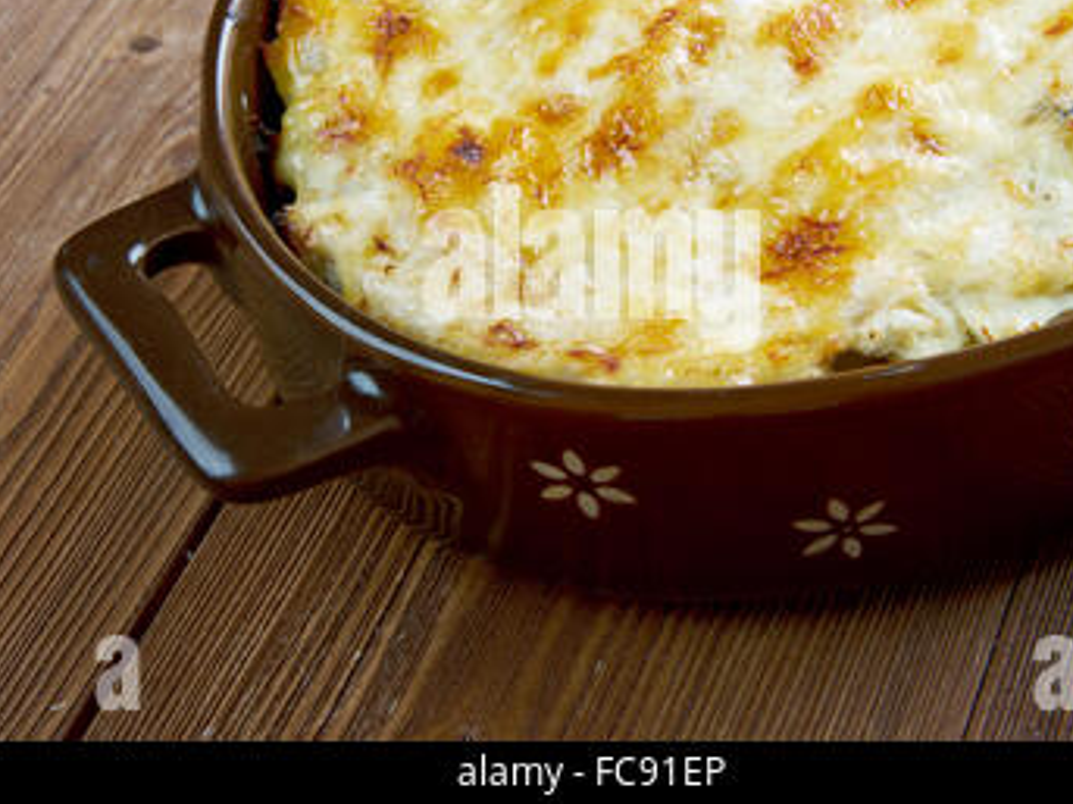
In this image, the depth of the dish handle is roughly 0.53 meters.
